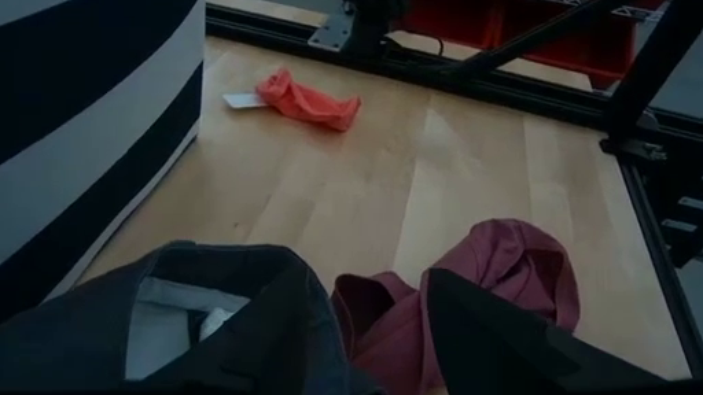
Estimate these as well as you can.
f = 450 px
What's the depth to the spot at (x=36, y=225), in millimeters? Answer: ~253 mm
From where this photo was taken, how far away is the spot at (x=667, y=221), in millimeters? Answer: ~696 mm
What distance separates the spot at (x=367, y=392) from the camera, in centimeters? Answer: ~24.9 cm
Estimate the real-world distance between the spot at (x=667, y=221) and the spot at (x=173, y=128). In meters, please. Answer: ~0.717 m
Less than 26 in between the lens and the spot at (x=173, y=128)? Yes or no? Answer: Yes
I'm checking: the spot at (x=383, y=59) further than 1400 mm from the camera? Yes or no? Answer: No
